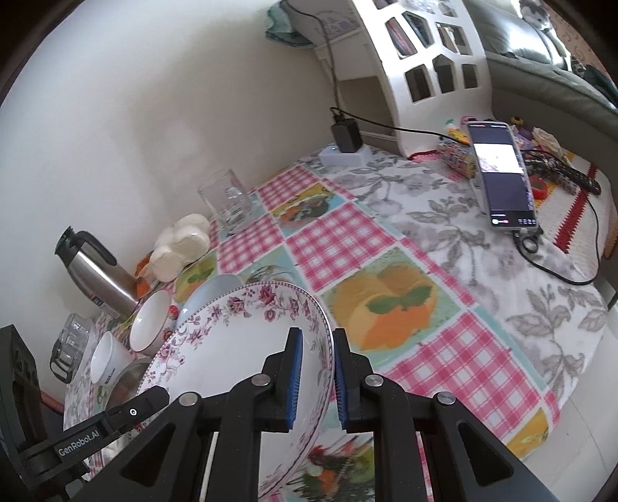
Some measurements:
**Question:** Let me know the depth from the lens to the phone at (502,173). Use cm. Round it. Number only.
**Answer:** 21

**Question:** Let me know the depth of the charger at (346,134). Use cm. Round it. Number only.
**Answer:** 40

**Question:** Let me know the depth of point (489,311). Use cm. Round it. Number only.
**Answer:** 18

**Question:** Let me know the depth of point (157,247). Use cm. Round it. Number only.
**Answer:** 44

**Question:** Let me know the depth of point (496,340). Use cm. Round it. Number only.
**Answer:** 16

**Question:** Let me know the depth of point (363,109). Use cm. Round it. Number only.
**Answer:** 56

